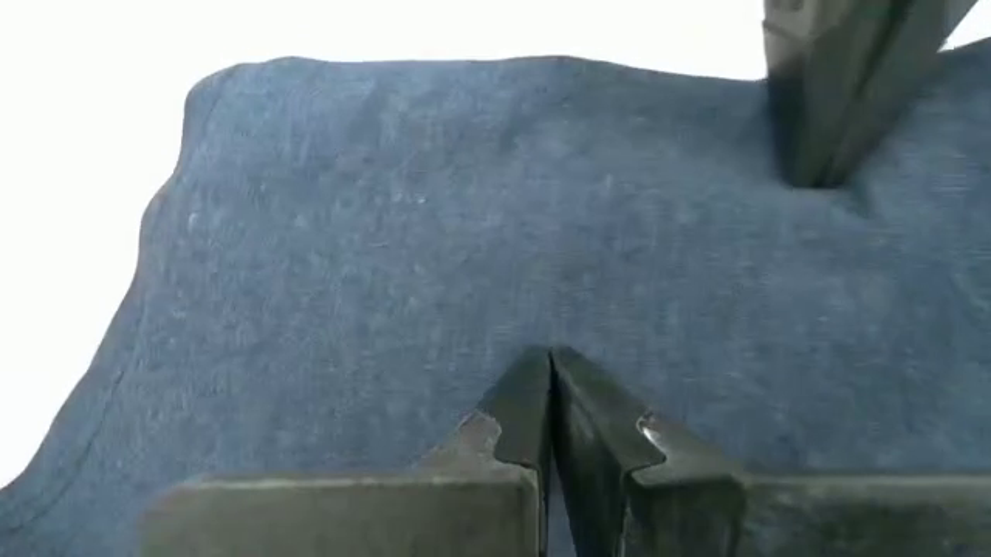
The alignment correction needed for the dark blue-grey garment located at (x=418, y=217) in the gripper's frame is 1.4 in to the left and 0.9 in up.
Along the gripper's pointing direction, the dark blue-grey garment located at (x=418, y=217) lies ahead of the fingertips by 2.2 in.
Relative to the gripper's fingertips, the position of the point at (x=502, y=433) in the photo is lower.
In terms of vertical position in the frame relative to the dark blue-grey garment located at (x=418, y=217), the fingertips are further down.
